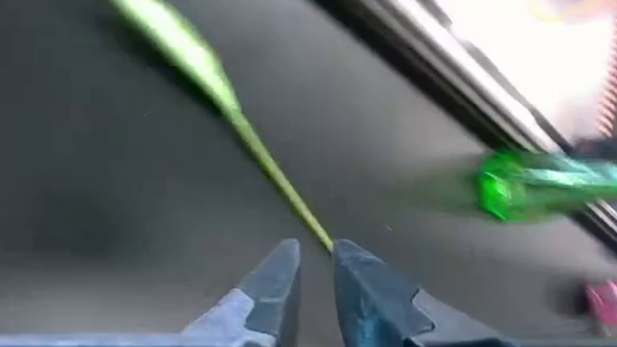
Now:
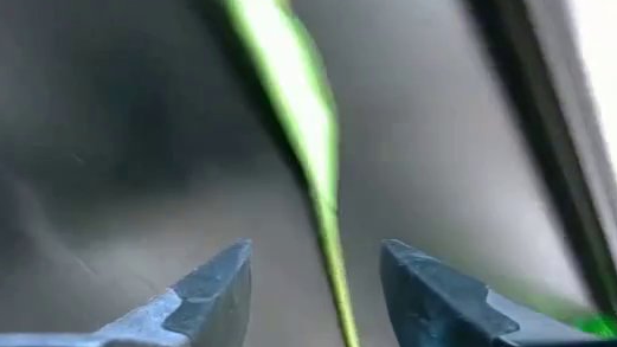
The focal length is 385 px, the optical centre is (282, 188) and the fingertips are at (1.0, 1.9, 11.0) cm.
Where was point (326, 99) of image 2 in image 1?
[205, 46]
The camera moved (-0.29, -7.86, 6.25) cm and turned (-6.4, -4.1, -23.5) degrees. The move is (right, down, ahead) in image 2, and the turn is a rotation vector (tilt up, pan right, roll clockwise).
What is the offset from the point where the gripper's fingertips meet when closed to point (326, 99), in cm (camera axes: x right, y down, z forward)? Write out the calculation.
In image 1: (205, 46)
Lens distortion: small
Without the rotation = (205, 46) rotated by (6.4, 4.1, 23.5) degrees = (304, -18)
Shift in y = -18 - 99 = -117 px
Pixels from centre = -18 - 188 = -206 px
Depth = (focal length × move down - pixels from centre × move ahead) / shift = (385 × (-7.86) - (-206) × 6.25) / (-117) = (-3026.1 - (-1287.5)) / (-117) = -1738.6 / (-117) = 14.9 cm
Right of the camera = (x - centre x) × depth / focal length = (326 - 282) × 14.9 / 385 = 1.7 cm
Down from the camera = (y - centre y) × depth / focal length = (99 - 188) × 14.9 / 385 = -3.4 cm
Offset = (right, down, depth) - fingertips = (1.7, -3.4, 14.9) - (1.0, 1.9, 11.0) = (0.7, -5.3, 3.9) cm
Between the fingers? no
